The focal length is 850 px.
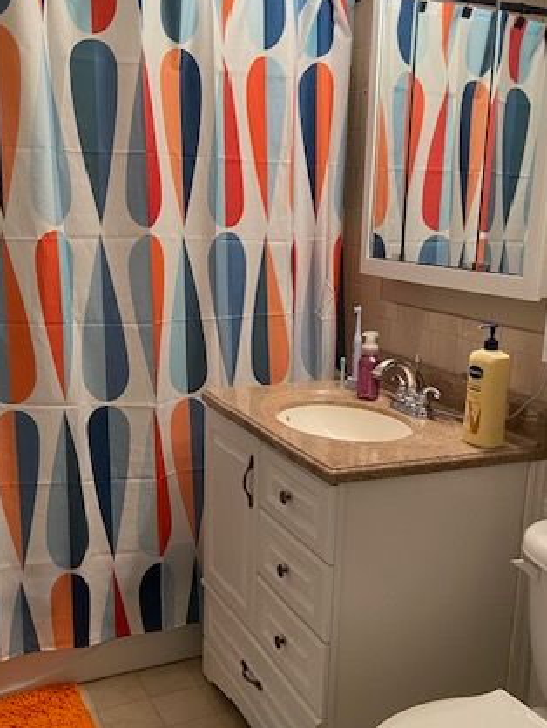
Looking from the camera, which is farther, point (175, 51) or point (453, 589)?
point (175, 51)

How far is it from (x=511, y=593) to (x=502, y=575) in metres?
0.05

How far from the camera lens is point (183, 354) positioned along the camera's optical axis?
2.44 meters

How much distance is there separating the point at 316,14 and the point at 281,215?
55 centimetres

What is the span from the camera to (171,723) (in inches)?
90.7

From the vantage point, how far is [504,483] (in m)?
1.86

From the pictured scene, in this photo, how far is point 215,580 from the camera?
2357 mm

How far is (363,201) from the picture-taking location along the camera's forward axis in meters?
2.48

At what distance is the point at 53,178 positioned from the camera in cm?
220

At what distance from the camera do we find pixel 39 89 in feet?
7.10

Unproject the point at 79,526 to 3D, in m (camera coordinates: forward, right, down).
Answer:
(2.40, -0.55, 0.46)

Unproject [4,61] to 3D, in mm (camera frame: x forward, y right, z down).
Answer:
(2139, -653, -732)

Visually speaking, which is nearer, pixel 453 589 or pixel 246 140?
pixel 453 589

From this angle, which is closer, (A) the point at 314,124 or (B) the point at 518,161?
(B) the point at 518,161

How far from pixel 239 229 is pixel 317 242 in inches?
10.1

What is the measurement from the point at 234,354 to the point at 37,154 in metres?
0.76

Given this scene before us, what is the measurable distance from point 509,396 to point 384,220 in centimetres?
68

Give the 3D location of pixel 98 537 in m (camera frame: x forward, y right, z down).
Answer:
(2.42, -0.50, 0.50)

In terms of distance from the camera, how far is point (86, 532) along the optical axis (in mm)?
2403

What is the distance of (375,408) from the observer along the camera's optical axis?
2.20 m

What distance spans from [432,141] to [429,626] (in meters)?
1.20
